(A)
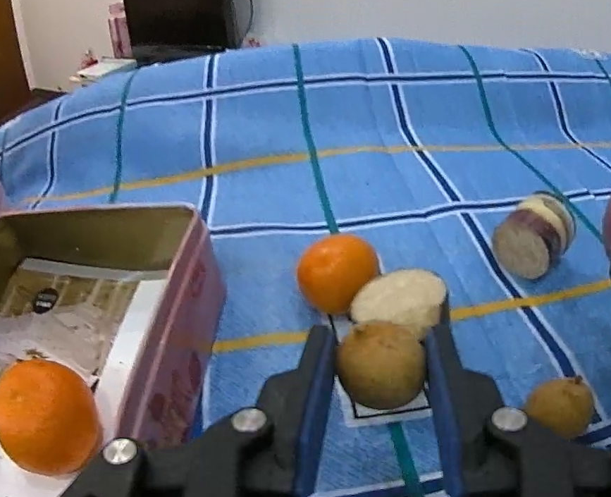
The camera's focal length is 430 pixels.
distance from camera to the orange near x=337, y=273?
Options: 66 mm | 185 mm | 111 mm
185 mm
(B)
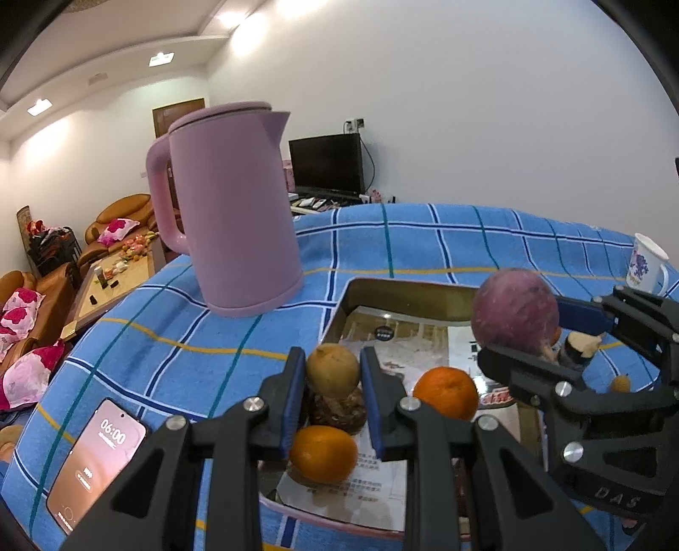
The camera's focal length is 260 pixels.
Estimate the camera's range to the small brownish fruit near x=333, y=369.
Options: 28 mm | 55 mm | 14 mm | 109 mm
109 mm
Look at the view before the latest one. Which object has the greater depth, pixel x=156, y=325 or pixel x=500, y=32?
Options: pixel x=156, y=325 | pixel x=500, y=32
pixel x=500, y=32
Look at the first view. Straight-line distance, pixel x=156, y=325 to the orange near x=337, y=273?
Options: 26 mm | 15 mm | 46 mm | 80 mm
80 mm
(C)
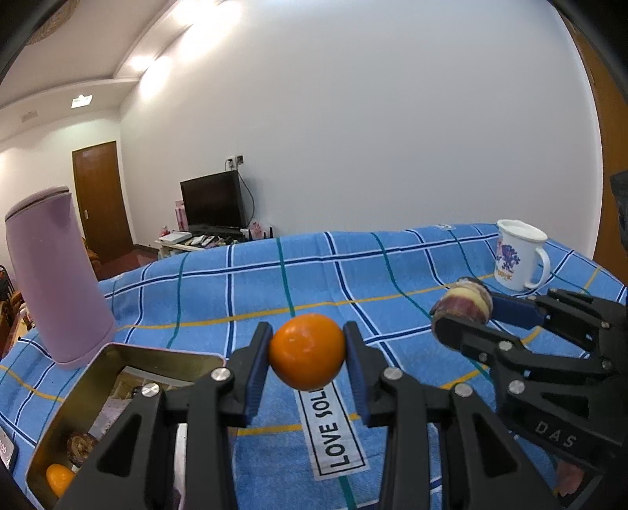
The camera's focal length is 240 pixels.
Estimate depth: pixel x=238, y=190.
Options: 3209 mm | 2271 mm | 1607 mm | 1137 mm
1607 mm
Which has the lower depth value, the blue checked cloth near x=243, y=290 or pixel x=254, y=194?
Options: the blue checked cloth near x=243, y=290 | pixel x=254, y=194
the blue checked cloth near x=243, y=290
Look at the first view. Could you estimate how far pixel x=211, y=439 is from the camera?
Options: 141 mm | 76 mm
76 mm
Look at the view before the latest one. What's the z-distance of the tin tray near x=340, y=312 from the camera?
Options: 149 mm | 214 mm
214 mm
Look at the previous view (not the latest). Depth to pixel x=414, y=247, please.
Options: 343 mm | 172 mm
343 mm
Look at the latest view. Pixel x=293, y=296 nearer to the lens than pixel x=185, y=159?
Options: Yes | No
Yes
